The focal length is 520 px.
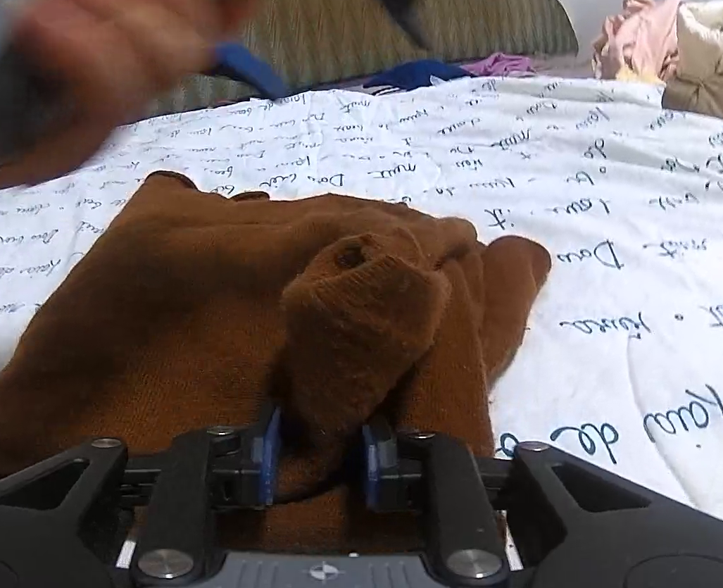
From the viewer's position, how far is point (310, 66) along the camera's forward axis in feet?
4.722

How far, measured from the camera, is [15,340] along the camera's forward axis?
257 millimetres

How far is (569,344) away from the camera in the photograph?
0.684 feet

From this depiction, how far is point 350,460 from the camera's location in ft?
0.399

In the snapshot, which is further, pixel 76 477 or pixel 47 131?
pixel 47 131

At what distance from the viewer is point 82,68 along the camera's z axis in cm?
10.3

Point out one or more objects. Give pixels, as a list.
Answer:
- brown knit garment (258,324)

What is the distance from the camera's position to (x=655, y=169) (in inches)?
13.44

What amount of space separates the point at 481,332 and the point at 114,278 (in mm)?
162

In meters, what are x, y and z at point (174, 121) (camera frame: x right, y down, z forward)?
(-0.298, -0.279, 0.775)

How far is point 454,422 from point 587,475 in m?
0.048

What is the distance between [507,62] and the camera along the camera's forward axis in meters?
1.170

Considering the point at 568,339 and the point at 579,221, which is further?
the point at 579,221

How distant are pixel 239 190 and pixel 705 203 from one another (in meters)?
0.379

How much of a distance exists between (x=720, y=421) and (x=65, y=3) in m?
0.238

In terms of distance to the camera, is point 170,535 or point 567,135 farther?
point 567,135

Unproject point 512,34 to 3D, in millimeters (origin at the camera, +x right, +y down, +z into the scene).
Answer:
(613, -1015, 1829)

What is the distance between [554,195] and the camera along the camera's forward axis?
34.9 cm
